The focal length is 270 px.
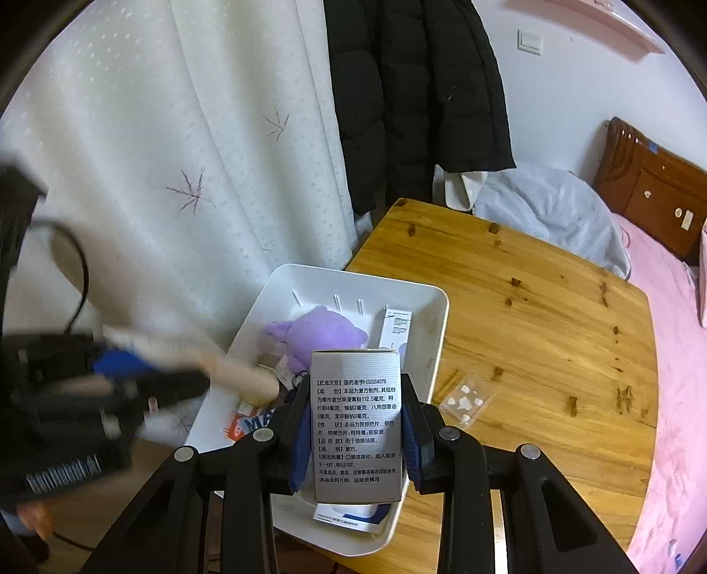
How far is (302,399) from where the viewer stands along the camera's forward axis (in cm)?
9.6

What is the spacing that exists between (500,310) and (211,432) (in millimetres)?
448

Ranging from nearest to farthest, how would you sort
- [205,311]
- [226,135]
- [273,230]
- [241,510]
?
[241,510], [226,135], [205,311], [273,230]

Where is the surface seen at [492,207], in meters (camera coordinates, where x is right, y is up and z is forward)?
(0.369, 0.287, 0.654)

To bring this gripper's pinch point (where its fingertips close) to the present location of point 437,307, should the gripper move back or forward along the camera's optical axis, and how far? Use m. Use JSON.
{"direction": "forward", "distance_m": 0.228}

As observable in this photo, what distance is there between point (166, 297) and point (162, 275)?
0.026 meters

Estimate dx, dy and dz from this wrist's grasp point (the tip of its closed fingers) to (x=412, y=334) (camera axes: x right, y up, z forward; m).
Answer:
(0.072, 0.004, 0.250)

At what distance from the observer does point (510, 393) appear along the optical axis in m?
0.321

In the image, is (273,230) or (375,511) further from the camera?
(273,230)

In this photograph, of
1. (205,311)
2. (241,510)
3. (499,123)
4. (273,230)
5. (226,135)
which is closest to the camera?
(241,510)

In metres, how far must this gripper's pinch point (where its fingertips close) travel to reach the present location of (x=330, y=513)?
0.207

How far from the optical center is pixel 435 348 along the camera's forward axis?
1.002ft

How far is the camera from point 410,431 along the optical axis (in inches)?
3.23

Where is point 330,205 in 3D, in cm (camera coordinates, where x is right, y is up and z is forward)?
(-4.8, 17.2, 42.2)

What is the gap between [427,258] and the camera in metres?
0.477

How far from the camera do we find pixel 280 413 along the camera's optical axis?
0.091 meters

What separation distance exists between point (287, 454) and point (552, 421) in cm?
37.5

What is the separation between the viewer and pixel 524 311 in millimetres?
389

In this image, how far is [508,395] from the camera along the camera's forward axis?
1.051 feet

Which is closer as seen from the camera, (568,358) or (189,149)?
(189,149)

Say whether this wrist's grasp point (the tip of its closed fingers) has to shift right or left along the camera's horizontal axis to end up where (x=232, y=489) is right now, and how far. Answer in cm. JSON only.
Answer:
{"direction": "left", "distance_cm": 3.4}

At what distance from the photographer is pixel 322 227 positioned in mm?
443

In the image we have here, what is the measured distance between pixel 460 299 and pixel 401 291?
11.3 centimetres

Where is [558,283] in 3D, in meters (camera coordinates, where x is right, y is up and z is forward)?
(0.373, 0.052, 0.411)

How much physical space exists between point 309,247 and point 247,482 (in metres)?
0.436

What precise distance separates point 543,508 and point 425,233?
52.1cm

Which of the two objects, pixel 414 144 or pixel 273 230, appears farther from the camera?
pixel 414 144
